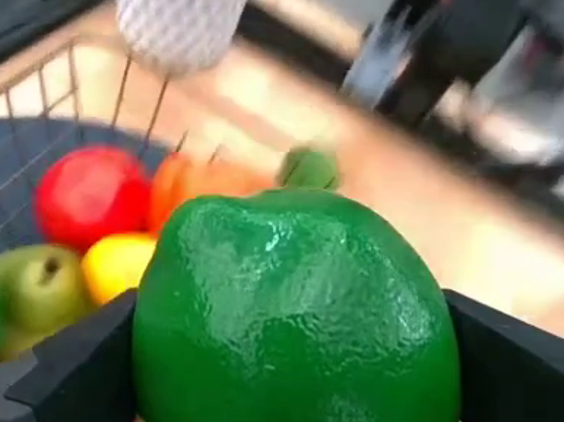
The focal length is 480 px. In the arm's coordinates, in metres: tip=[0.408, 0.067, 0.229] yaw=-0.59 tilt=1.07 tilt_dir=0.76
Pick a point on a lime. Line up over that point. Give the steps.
Lime: at (294, 338)
Going straight down, the gripper lands at: (290, 314)
Gap right in the picture ≈ -0.013 m
Gap up in the picture ≈ -0.021 m
Picture right, in the arm's axes = (cos(yaw), sin(yaw)) = (cos(-0.59), sin(-0.59)) = (0.831, -0.556)
Picture up, in the arm's axes = (-sin(yaw), cos(yaw)) = (0.556, 0.831)
Move = gap right · picture right + gap up · picture up = -0.013 · (0.831, -0.556) + (-0.021) · (0.556, 0.831) = (-0.022, -0.010) m
Goal = tip + move = (0.408, 0.067) + (-0.022, -0.010) = (0.386, 0.057) m
Distance to move = √((-0.022)² + (-0.010)²) = 0.024 m
Lined up before the move (within 0.02 m)? 0.024 ≥ 0.02, so no
